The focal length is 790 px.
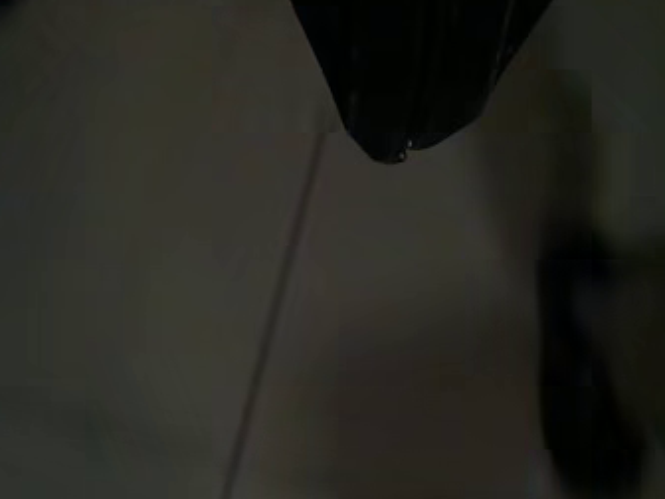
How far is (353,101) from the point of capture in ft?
0.292

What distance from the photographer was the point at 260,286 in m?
0.651

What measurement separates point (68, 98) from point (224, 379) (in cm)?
32.6

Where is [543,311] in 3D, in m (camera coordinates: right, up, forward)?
(0.162, -0.048, 0.606)

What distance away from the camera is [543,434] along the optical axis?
0.580 m

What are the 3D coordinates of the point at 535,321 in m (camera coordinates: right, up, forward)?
(0.156, -0.055, 0.604)

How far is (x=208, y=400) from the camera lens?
630 mm

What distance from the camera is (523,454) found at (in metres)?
0.579

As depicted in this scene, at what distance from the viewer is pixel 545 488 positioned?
57.0 cm

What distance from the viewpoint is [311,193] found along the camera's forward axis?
0.667 meters

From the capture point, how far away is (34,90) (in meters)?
0.767

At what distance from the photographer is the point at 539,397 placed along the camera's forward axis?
58.8cm

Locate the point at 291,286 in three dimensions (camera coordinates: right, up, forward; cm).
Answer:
(-3.3, -3.0, 64.5)
